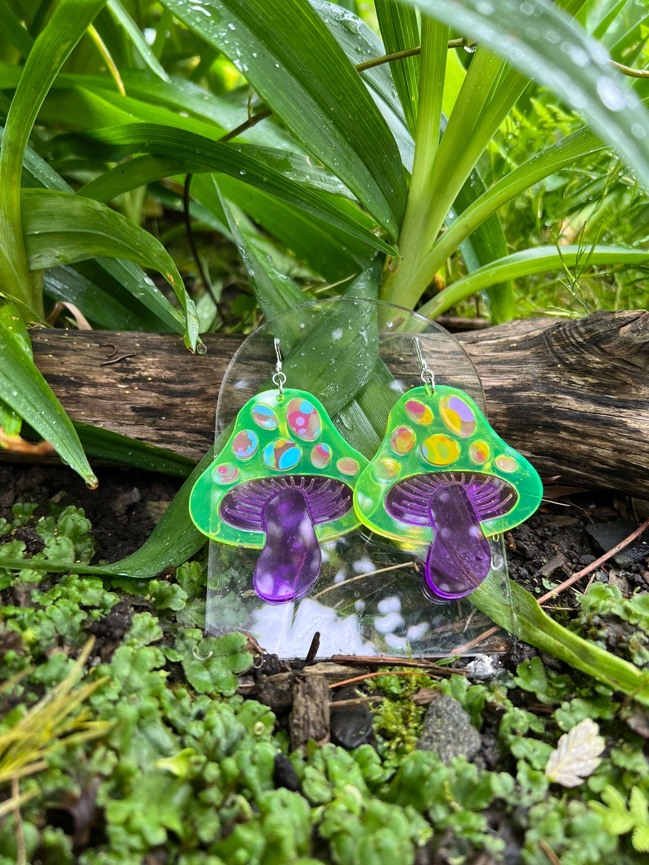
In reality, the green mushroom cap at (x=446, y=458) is 5.2 centimeters wide.
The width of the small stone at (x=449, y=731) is 1.8 centimeters.
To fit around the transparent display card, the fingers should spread 10.6 centimeters.
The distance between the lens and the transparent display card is 25.1 centimeters.
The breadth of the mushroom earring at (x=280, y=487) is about 4.9 centimeters.
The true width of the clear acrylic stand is 9.7 centimeters.
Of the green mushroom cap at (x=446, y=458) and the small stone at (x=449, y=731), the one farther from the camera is the green mushroom cap.
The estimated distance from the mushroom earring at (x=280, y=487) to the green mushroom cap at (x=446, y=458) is 5.3 centimeters.
